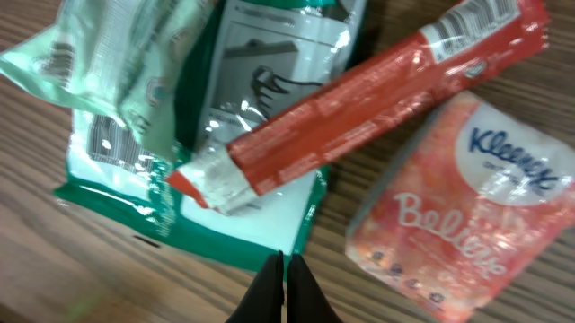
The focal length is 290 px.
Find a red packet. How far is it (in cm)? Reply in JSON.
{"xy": [468, 209], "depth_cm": 9.7}
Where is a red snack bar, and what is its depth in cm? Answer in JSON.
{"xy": [488, 34], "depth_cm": 9.7}
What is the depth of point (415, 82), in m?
0.103
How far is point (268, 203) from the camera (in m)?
0.137
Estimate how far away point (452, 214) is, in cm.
9.9
